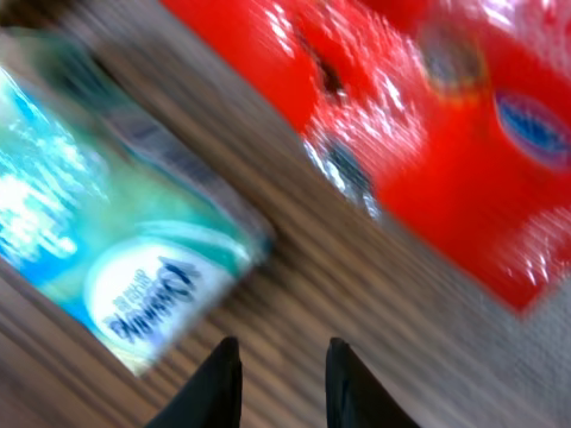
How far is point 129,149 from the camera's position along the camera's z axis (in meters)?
0.084

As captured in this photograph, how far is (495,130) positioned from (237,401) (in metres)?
0.078

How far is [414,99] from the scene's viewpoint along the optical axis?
0.066m

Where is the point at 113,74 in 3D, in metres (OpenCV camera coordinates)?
(-0.047, -0.038, 0.104)

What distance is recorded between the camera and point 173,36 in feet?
0.319

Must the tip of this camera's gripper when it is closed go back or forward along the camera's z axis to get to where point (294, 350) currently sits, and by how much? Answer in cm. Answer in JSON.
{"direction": "forward", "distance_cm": 2.2}

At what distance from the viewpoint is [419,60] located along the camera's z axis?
0.204 feet

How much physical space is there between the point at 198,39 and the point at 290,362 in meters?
0.095

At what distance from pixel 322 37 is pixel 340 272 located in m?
0.061

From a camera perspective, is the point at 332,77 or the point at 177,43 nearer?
the point at 332,77

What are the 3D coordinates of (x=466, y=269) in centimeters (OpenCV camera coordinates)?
(3.4, 1.0, 7.3)

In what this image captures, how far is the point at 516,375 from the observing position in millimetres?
103

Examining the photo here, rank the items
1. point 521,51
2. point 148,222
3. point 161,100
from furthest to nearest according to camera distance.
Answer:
point 161,100
point 148,222
point 521,51

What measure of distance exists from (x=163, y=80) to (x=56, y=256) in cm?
5.1

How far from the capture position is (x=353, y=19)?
2.56 inches

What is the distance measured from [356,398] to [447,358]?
5.5 cm

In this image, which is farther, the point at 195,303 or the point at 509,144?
the point at 195,303

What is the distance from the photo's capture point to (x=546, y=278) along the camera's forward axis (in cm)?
7.0

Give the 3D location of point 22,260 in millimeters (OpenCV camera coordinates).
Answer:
(-60, 11, 86)

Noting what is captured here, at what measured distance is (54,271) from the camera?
0.085m

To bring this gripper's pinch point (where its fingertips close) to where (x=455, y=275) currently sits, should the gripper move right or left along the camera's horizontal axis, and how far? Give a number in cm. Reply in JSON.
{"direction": "right", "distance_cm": 4.4}

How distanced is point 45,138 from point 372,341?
96 millimetres

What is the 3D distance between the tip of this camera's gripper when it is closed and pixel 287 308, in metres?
0.020

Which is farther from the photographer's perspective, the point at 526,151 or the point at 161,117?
the point at 161,117

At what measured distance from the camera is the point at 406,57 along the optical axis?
0.063m

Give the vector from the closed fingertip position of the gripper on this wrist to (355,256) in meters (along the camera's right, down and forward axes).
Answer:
(0.019, -0.023, 0.009)

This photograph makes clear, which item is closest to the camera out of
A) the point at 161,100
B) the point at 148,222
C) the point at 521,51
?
the point at 521,51
